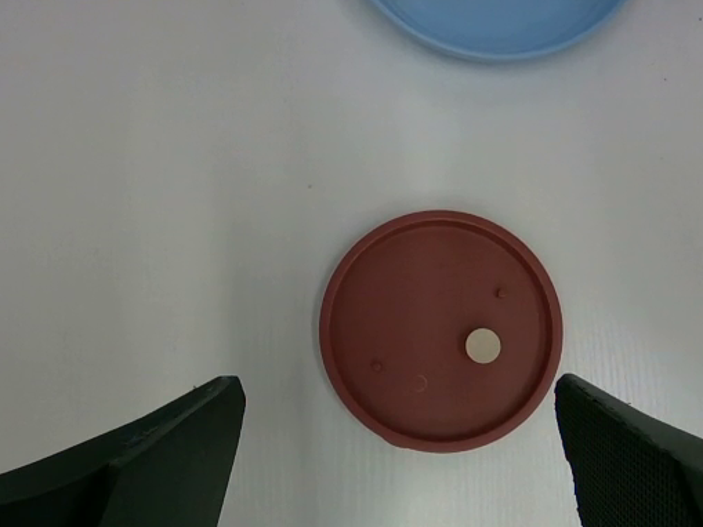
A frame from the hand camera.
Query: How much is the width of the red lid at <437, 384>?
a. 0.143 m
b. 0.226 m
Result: a.
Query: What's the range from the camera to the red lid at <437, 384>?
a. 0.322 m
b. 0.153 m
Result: a.
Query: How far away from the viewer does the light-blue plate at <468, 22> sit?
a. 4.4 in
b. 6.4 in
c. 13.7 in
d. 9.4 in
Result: c.
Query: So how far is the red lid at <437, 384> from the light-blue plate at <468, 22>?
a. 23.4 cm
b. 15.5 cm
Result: a.
